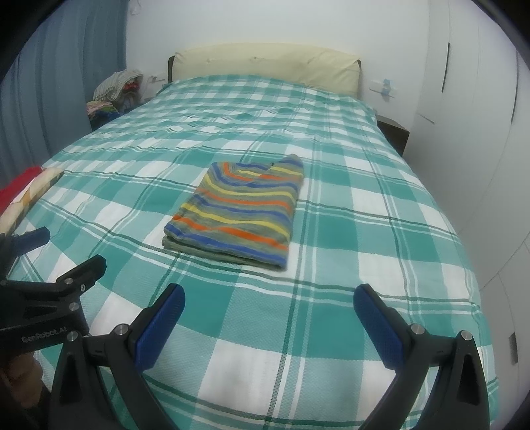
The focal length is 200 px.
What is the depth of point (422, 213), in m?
0.352
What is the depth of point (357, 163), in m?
0.496
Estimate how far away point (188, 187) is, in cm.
39.4
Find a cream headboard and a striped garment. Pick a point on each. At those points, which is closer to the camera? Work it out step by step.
Cream headboard: at (326, 69), depth ≈ 115.8 cm
Striped garment: at (236, 217), depth ≈ 31.5 cm
Comparison: 31.5 < 115.8
Closer to the camera: striped garment
